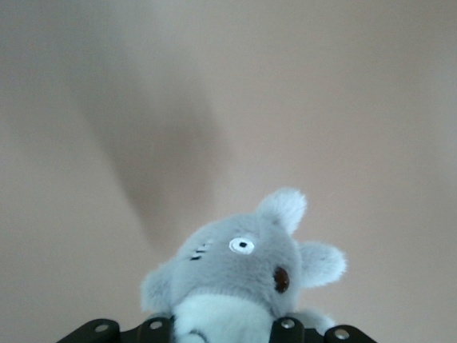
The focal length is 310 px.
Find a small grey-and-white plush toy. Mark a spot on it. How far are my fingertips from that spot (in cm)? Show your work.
Where the fingertips would meet: at (238, 311), depth ~ 16.4 cm
Small grey-and-white plush toy: at (240, 294), depth ~ 11.5 cm
Ahead = object depth - fingertip depth = 11.5 - 16.4 = -4.9 cm
Right of the fingertips ~ 0.4 cm
Down from the fingertips ~ -2.5 cm
Distance = sqrt(ahead**2 + right**2 + down**2) = sqrt((-4.9)**2 + 0.4**2 + (-2.5)**2) = 5.5 cm
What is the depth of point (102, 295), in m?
0.28
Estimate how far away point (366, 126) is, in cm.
31.2
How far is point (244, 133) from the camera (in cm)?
28.3
